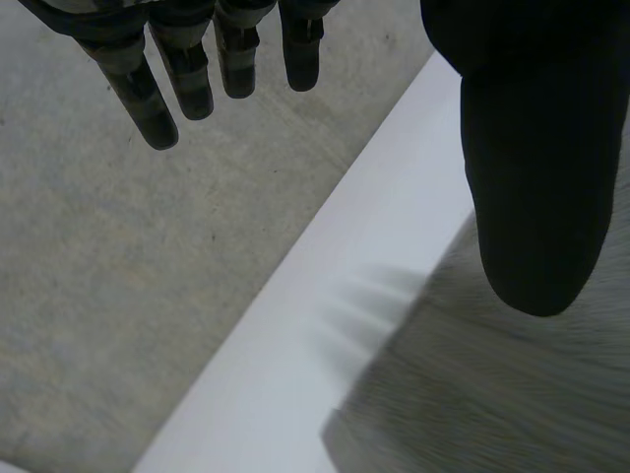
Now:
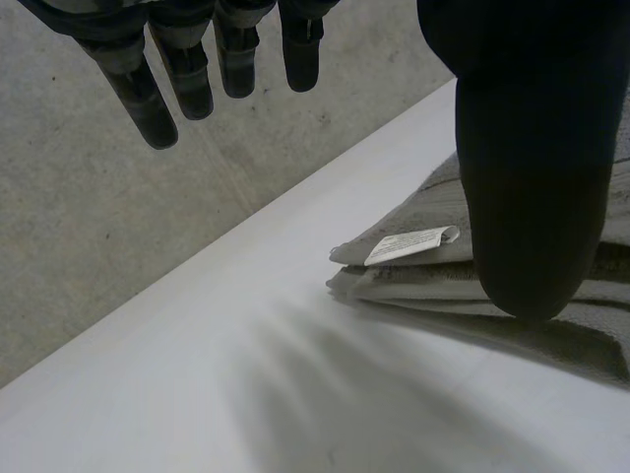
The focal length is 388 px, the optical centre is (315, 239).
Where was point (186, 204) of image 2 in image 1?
[278, 179]
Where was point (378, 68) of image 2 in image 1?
out of view
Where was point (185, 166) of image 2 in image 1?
[264, 138]
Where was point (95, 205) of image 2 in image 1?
[192, 209]
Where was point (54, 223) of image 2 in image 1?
[159, 240]
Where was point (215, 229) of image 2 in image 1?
[315, 197]
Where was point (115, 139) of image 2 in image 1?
[188, 132]
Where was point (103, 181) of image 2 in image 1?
[191, 181]
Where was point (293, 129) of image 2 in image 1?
[360, 62]
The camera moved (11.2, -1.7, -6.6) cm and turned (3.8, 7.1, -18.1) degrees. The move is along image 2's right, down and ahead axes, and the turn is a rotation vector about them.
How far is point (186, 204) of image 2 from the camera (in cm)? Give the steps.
In image 1: (278, 179)
Lens distortion: small
Corrected for the turn = (278, 179) rotated by (-3.8, -7.1, 18.1) degrees = (247, 188)
Disparity in x = 247 - 186 = 61 px
Pixels from centre = 247 - 315 = -68 px
Depth = (focal length × move right - pixels from centre × move ahead) / disparity = (388 × 11.2 - (-68) × (-6.6)) / 61 = (4345.6 - 448.8) / 61 = 3896.8 / 61 = 63.9 cm
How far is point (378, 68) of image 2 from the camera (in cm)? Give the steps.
In image 1: out of view, so can't triangulate
Depth by eye ≈ 76.4 cm
